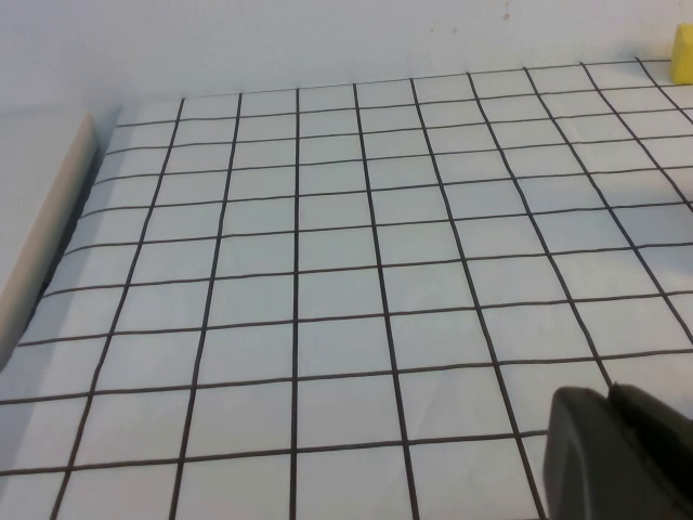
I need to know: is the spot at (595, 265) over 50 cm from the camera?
No.
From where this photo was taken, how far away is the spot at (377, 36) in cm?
56.9
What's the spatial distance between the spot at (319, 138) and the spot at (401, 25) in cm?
13.1
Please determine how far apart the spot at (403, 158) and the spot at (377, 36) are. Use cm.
14.2
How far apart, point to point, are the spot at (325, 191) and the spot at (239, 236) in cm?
7.3
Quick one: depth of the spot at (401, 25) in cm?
56.4
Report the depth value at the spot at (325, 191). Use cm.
46.4
